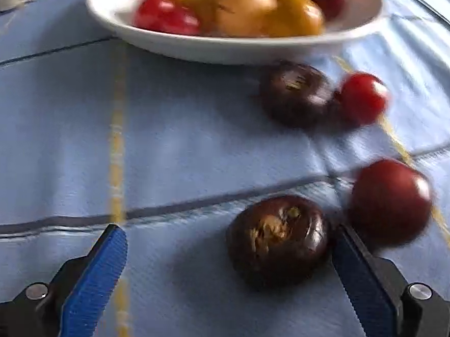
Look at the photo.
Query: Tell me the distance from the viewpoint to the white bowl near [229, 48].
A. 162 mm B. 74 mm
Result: A
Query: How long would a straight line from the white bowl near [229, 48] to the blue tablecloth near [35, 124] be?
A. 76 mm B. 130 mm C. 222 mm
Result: B
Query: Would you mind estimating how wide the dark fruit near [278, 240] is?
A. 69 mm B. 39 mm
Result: B
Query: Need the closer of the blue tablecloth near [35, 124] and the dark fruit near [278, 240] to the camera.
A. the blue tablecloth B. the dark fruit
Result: B
